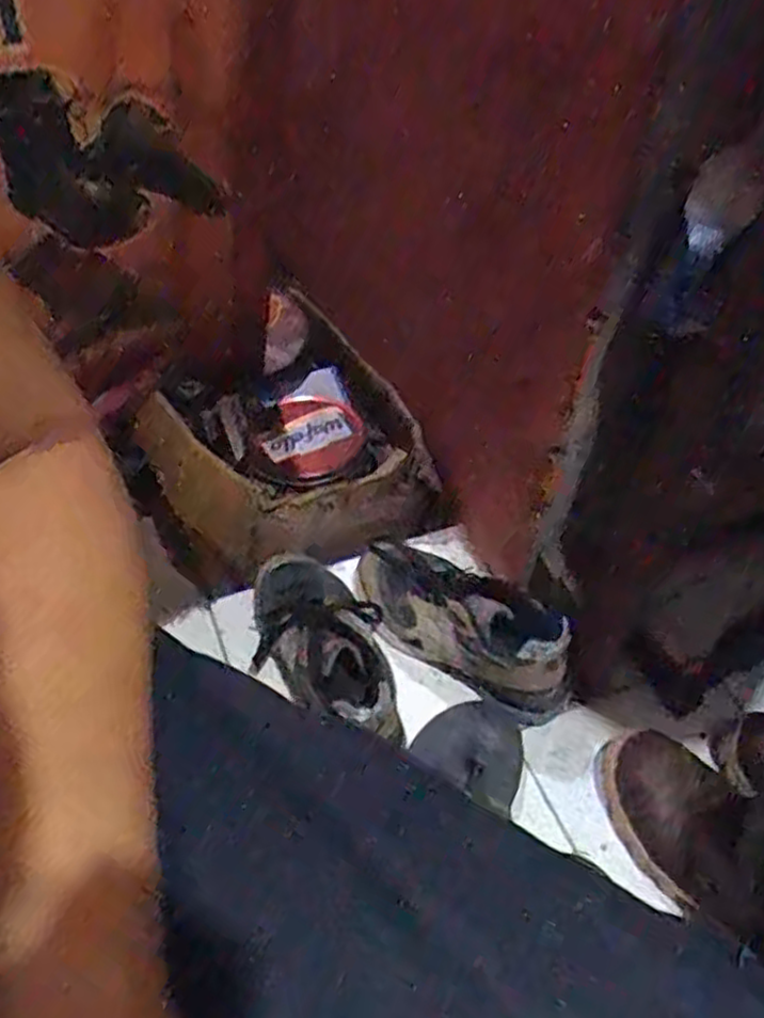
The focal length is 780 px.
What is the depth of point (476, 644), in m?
0.798
